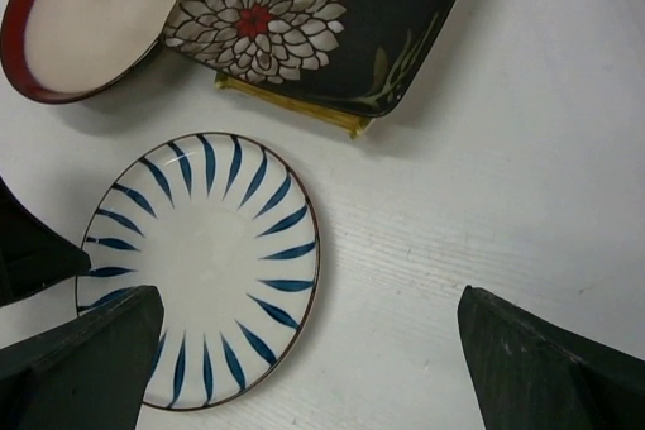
Given that the striped plate at pixel x=205, y=270 won't move, must the floral plate at pixel x=324, y=3 go left or right to reach it?
Left
To land on the striped plate at pixel x=205, y=270, should the floral plate at pixel x=324, y=3 move up or down on screen?
Down
